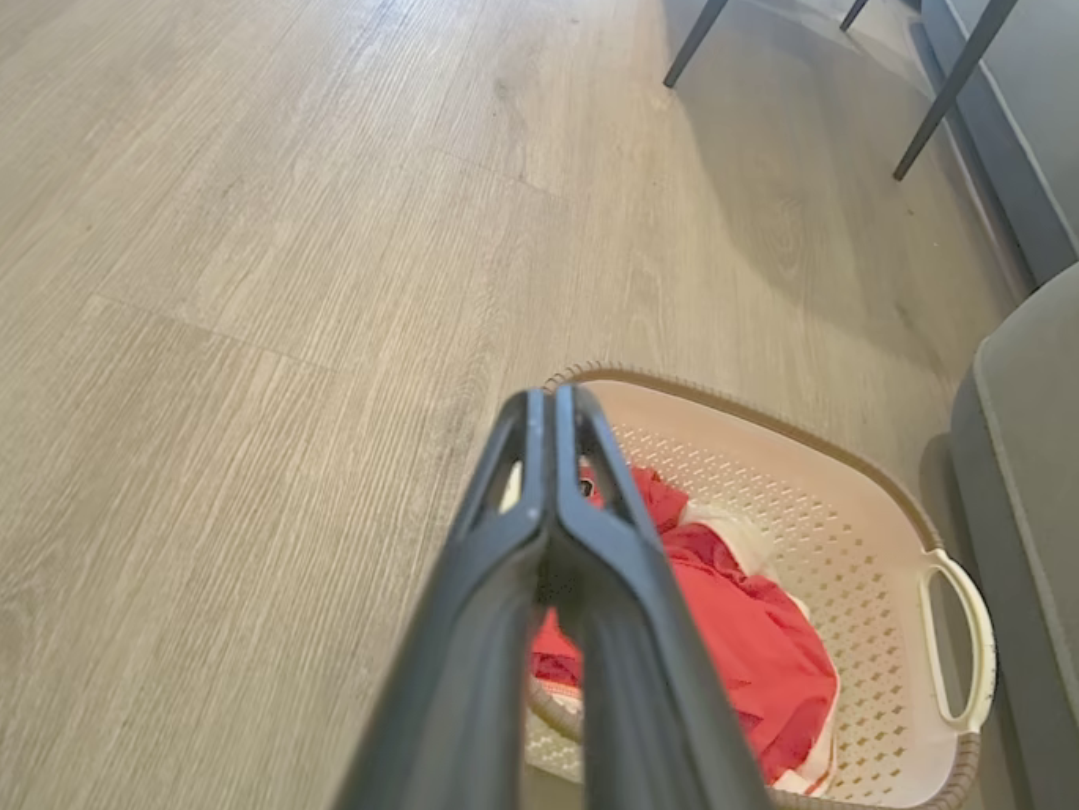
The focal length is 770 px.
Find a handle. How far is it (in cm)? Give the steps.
Location: (942, 566)
Opposite edges: (949, 556), (971, 731)
Apparent span = √((971 − 949)² + (731 − 556)²) = 176 px
Real span ≈ 10.0 cm
Depth = focal length × real span / apparent span = 770 × 10.0 / 176 = 43.8 cm
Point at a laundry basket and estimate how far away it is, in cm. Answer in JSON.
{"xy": [859, 558], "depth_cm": 53.5}
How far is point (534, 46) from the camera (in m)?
1.018
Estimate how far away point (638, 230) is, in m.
0.848
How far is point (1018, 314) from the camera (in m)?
0.687
